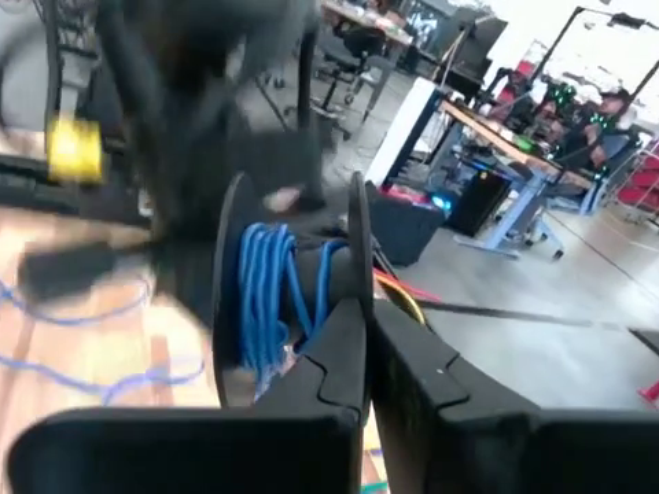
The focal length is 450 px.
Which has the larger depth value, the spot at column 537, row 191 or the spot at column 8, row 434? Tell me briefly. It's the spot at column 537, row 191.
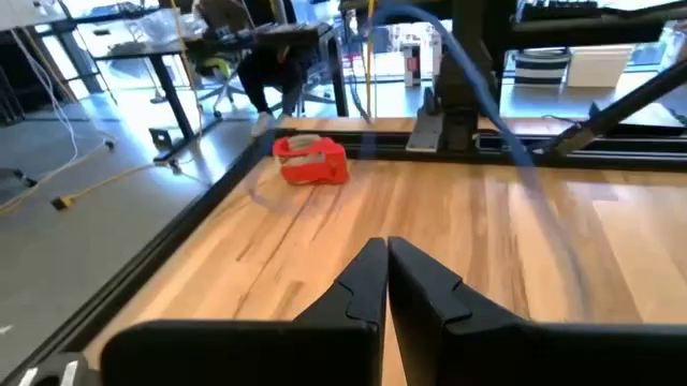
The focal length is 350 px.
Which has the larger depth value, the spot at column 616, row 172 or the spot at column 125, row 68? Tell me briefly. It's the spot at column 125, row 68.
